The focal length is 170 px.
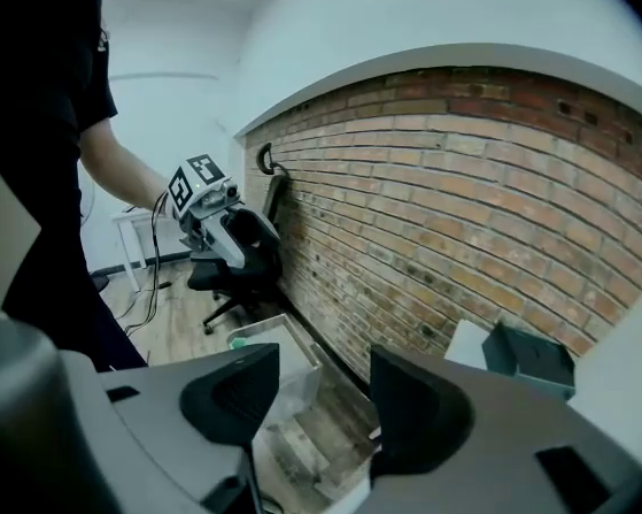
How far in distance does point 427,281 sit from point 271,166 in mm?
986

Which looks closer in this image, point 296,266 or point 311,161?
point 311,161

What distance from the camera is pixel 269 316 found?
131.5cm

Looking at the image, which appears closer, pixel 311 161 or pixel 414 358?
pixel 414 358

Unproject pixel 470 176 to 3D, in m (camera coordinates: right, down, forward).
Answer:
(0.403, -0.221, 0.360)

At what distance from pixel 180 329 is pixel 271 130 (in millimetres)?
1683

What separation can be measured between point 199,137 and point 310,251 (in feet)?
6.101

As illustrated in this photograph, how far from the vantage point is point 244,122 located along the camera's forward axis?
125.7 centimetres

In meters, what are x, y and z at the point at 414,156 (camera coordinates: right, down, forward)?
(0.295, -0.321, 0.473)

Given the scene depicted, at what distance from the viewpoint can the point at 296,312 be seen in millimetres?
1315

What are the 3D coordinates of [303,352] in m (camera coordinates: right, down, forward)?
(-0.077, 0.419, 0.707)

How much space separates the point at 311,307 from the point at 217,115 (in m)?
2.238

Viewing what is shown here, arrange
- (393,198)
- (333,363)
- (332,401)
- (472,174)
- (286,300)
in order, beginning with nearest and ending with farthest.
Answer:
(472,174), (393,198), (332,401), (333,363), (286,300)

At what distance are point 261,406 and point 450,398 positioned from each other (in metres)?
0.085

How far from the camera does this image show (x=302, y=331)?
1234mm

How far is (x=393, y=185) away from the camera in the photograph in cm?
55.3

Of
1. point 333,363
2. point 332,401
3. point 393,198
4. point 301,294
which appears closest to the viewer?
point 393,198

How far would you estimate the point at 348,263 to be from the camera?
79.2cm

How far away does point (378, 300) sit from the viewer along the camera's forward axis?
69.1cm

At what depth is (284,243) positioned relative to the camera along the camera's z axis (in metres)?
1.278

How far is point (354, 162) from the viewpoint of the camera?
26.06 inches

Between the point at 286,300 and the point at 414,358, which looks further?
the point at 286,300

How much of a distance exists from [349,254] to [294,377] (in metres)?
0.548
